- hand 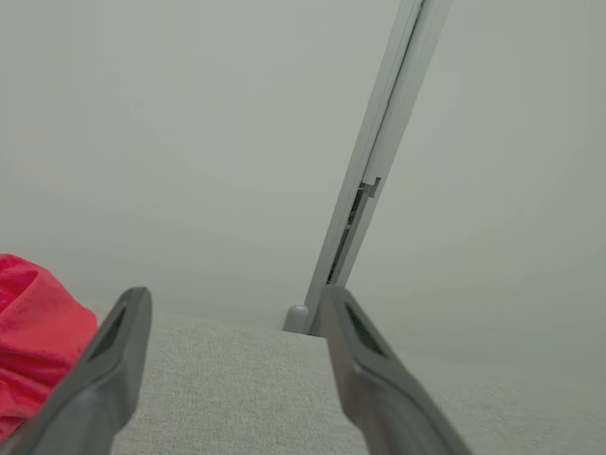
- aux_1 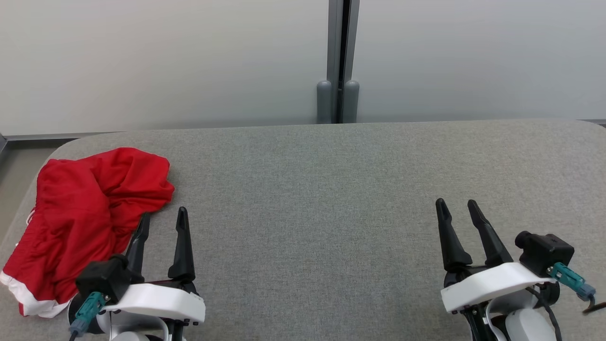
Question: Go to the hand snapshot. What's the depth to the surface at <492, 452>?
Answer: 348 millimetres

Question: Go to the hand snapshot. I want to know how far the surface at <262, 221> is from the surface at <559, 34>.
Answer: 536 millimetres

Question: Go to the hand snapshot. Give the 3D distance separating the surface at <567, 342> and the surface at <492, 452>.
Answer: 706 millimetres

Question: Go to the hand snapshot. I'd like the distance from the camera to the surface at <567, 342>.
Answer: 932 millimetres

